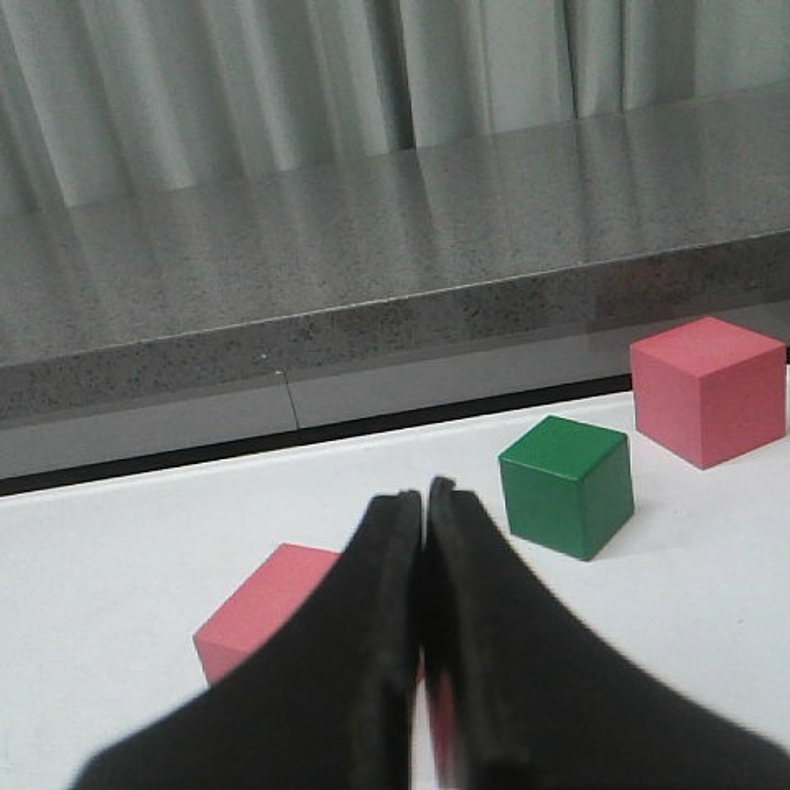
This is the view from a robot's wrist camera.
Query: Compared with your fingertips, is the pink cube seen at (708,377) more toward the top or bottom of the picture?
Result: Top.
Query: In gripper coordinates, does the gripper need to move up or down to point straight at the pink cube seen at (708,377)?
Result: Down.
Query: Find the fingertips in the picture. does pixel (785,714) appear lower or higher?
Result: Lower.
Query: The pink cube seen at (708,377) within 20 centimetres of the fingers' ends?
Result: No.
